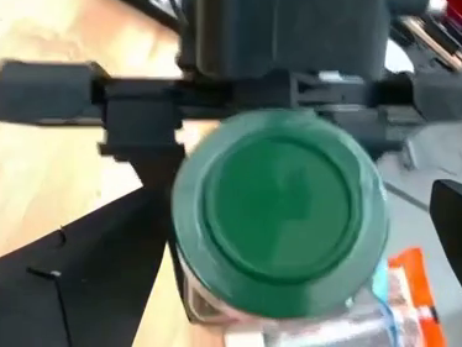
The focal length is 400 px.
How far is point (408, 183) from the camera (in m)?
2.704
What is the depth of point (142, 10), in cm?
56.1
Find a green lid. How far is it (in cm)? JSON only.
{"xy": [278, 199], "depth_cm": 8.0}
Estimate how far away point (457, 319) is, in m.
2.136
